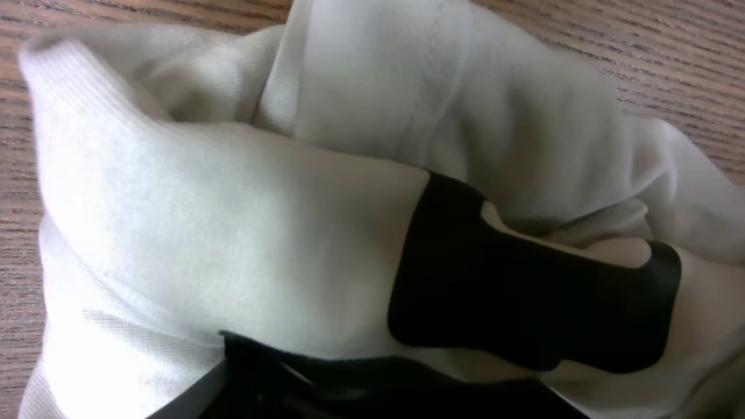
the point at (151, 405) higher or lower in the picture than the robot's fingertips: lower
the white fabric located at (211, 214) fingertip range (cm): 6.0
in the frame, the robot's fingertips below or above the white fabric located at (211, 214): below
